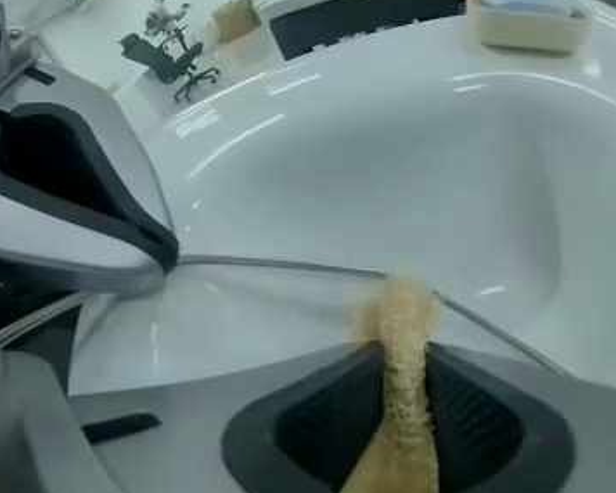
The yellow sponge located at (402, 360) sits 95 millimetres from the camera.
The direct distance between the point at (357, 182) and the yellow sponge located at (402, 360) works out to 92 millimetres.
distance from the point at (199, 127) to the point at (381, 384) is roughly 202 millimetres
